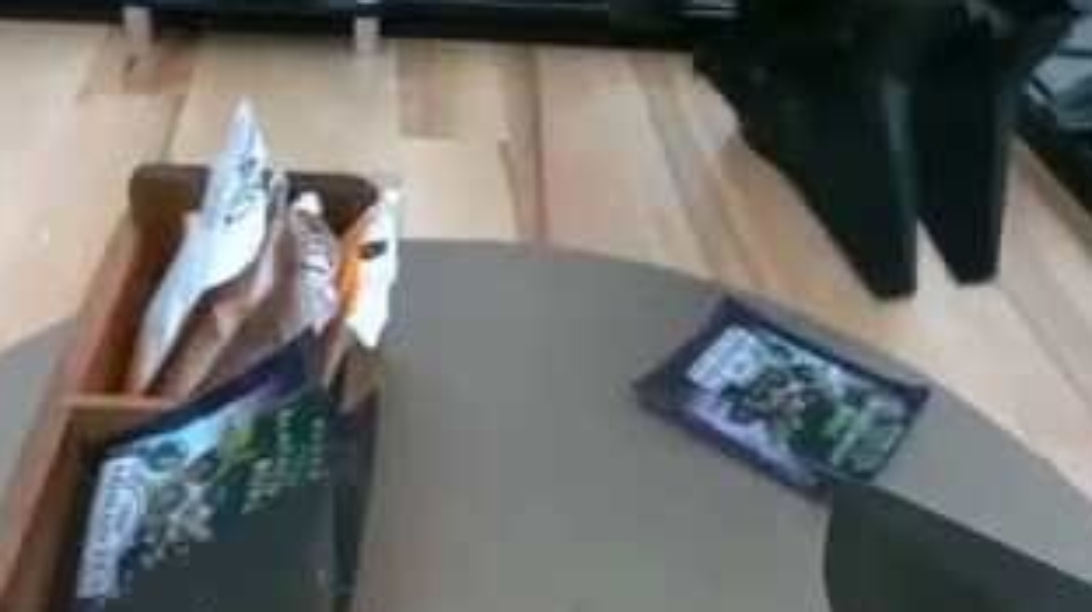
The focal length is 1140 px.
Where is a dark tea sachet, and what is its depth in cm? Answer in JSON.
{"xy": [782, 400], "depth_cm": 36.2}
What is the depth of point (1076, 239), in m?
0.468
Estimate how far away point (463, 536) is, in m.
0.311
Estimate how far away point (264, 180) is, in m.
0.283
